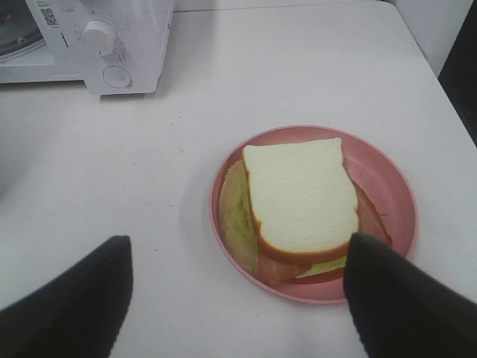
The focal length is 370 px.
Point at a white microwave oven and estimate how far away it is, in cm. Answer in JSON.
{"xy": [108, 44], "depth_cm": 44.1}
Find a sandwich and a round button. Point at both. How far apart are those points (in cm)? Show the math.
Sandwich: pixel (292, 208), depth ≈ 35.1 cm
Round button: pixel (116, 76), depth ≈ 49.6 cm
Difference across the image ≈ 26.5 cm
Depth difference = 49.6 - 35.1 = 14.5 cm
Distance = √(difference across the image² + depth difference²) = √(26.5² + 14.5²) = 30.2 cm
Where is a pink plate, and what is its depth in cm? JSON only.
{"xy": [368, 167], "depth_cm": 42.6}
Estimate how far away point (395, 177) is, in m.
0.403
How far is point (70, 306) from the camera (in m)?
0.078
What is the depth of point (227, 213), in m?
0.396
